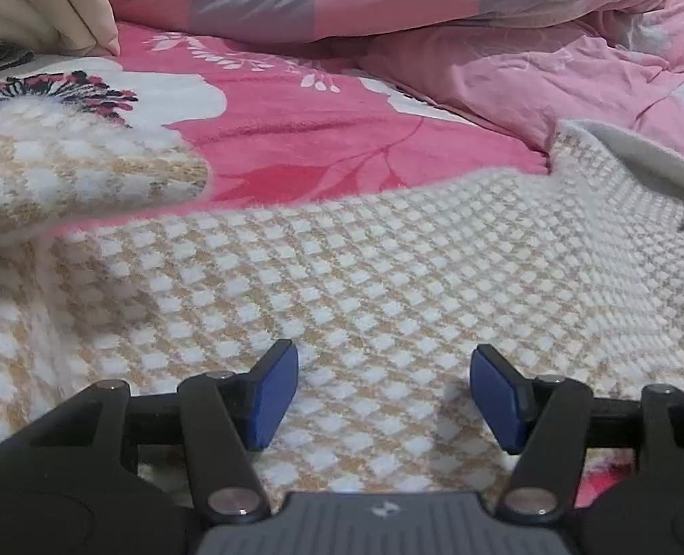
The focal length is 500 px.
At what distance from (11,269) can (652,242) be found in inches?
15.02

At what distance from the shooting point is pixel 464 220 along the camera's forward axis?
0.881 ft

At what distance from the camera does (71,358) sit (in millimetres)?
129

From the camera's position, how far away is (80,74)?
0.303m

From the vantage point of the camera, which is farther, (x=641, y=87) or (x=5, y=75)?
(x=641, y=87)

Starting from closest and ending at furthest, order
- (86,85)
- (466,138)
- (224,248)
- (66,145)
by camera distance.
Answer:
(66,145) → (224,248) → (86,85) → (466,138)

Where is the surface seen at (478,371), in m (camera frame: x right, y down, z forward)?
(0.039, 0.028, 0.139)

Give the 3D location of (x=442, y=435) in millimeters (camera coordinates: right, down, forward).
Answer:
(30, 49, 146)

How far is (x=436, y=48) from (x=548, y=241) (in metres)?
0.326

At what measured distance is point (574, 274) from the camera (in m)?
0.253

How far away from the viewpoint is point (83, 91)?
29.1 cm

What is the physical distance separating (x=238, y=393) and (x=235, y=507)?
4.4cm

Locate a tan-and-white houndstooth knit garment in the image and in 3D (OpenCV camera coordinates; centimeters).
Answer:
(380,262), at (1.6, -0.6, 21.7)

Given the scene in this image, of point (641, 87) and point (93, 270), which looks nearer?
point (93, 270)

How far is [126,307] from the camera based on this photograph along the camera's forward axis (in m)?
0.157

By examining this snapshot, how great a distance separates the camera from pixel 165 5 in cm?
44.0

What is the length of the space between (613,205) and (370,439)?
1.054 ft

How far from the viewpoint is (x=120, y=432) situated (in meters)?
0.078
